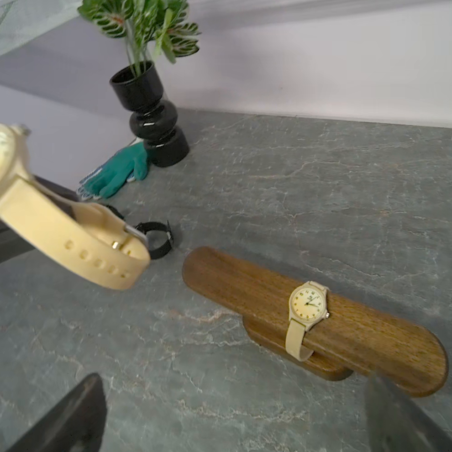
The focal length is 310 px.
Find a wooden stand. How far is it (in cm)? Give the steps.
Pixel: (362, 339)
Opposite edges: (183, 276), (444, 381)
Size in the image = √((444 - 183)² + (381 - 276)²) = 281 px
Real size ≈ 24.1 cm
Depth = focal length × real size / size in the image = 310 × 24.1 / 281 = 26.6 cm
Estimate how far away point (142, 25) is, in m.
0.447
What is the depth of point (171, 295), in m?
0.430
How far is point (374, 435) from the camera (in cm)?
8.9
